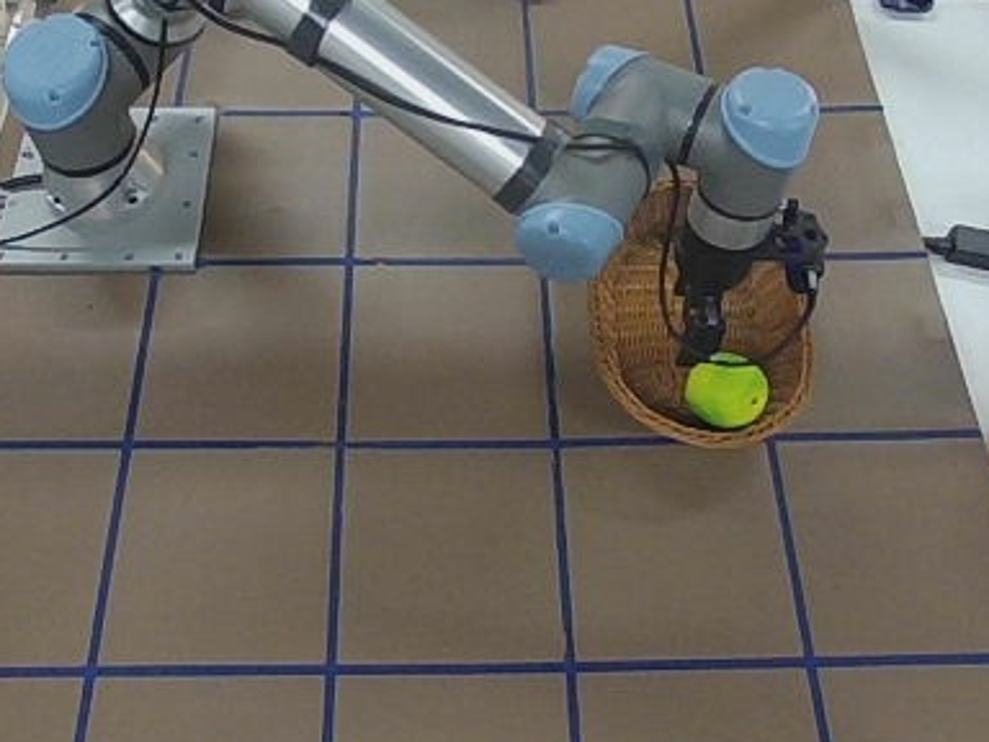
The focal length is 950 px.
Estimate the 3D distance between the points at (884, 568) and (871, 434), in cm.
15.0
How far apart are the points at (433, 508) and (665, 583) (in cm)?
25.4
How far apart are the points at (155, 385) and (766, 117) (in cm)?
72.7
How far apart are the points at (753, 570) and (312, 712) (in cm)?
47.0
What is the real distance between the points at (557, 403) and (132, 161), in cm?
57.9
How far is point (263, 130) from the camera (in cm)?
128.9
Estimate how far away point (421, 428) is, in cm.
107.3
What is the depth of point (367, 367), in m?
1.111
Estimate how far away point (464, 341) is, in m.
1.128
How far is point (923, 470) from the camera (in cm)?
104.3
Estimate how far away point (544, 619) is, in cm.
96.6
